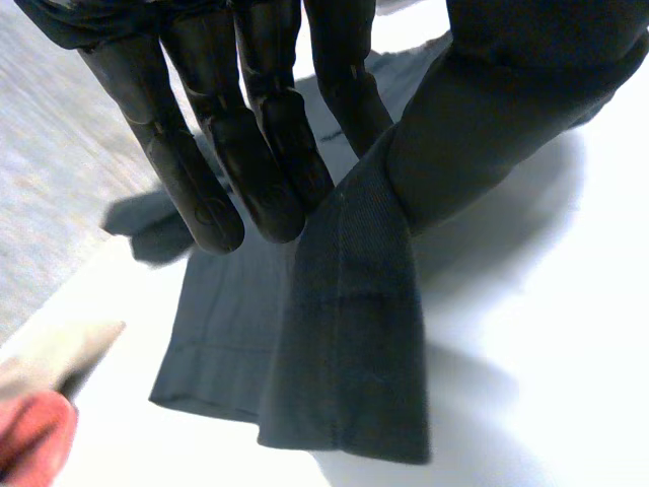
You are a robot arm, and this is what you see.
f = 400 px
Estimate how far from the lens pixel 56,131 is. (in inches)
24.3 in
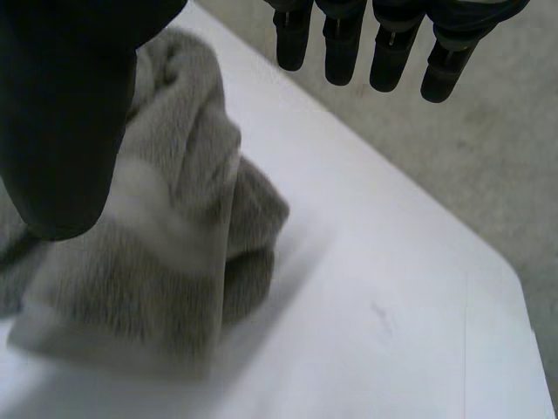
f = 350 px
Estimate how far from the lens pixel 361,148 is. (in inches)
25.1 in
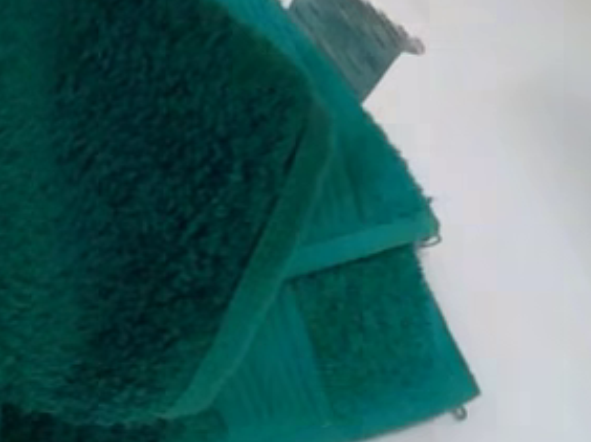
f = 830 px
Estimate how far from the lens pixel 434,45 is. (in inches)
15.8 in
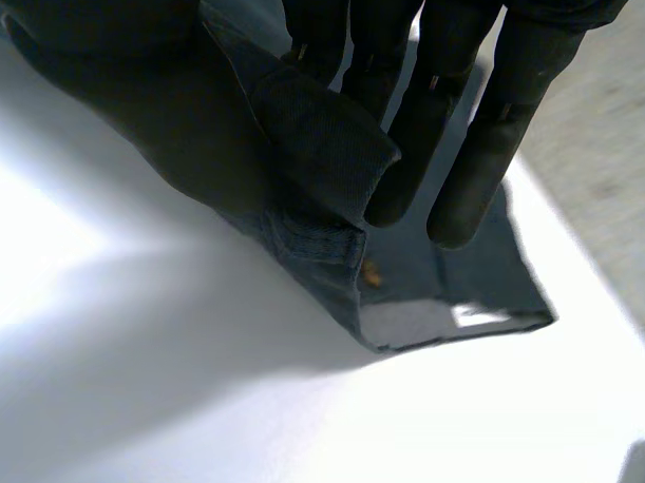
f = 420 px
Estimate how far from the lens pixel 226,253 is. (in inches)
8.8 in
